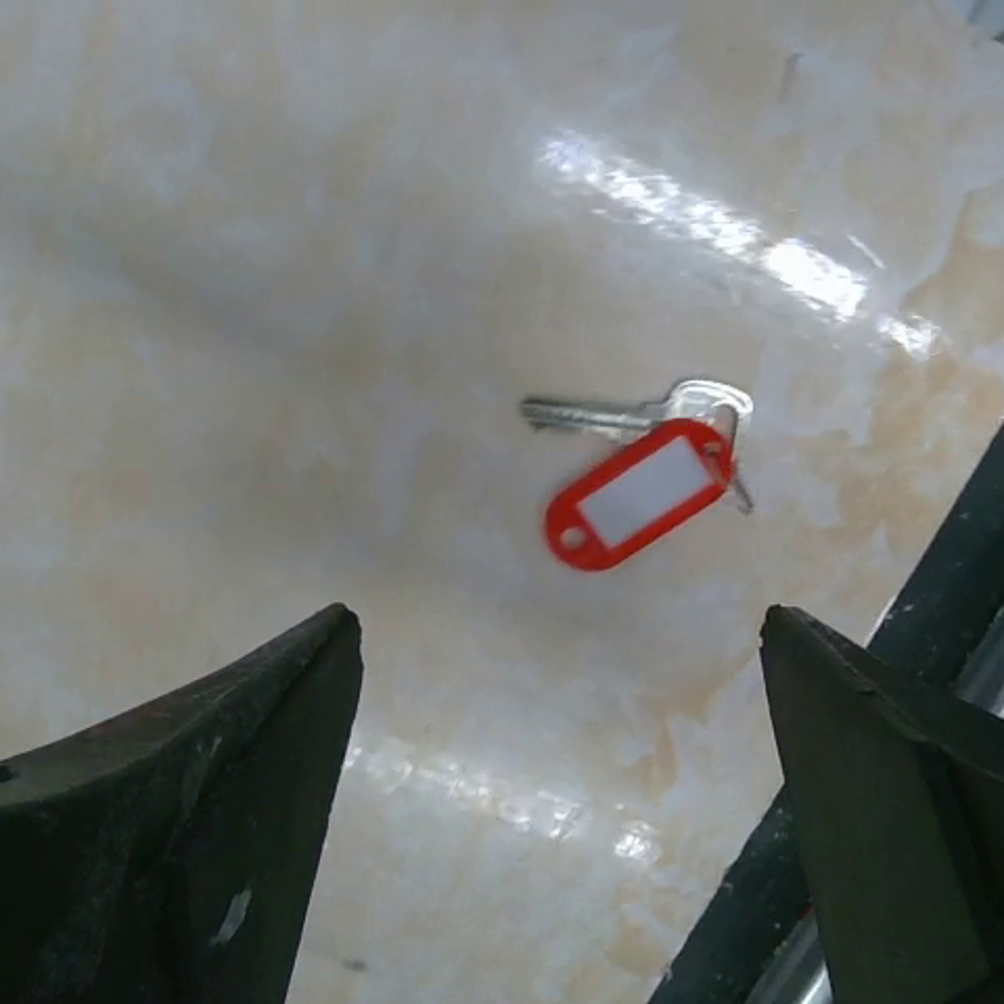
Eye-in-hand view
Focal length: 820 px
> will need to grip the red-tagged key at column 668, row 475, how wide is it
2.3cm.
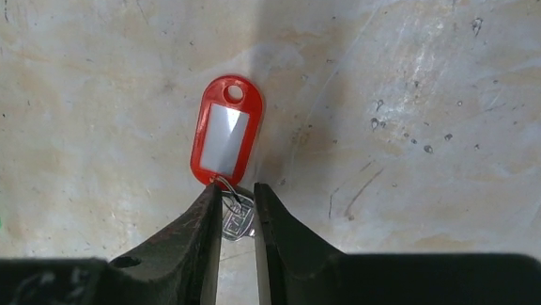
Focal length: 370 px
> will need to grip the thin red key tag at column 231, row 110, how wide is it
2.2cm.
